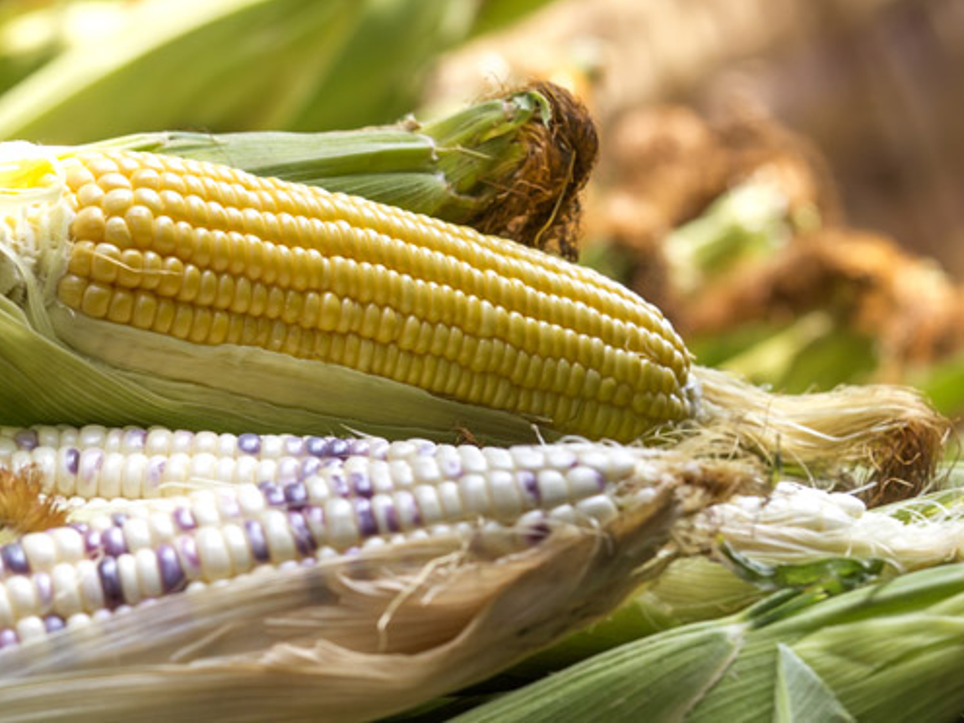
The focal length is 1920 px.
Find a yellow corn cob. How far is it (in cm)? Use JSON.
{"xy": [366, 294], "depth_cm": 45.4}
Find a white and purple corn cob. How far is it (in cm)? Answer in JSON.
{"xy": [269, 467], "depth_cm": 42.3}
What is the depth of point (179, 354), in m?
0.444
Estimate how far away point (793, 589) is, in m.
0.426
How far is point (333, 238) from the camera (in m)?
0.454
